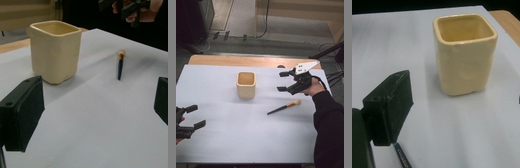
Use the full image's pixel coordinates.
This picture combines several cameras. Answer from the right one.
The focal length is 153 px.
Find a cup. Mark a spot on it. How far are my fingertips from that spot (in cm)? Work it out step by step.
Where the fingertips would meet: pixel (467, 92), depth ≈ 11.2 cm
Cup: pixel (464, 52), depth ≈ 20.0 cm
Ahead = object depth - fingertip depth = 20.0 - 11.2 = 8.8 cm
Right of the fingertips ≈ 0.4 cm
Down from the fingertips ≈ -4.7 cm
Distance = √(ahead² + right² + down²) = √(8.8² + 0.4² + (-4.7)²) = 10.0 cm
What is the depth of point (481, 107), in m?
0.258
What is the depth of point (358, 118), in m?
0.065
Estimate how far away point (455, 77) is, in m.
0.232
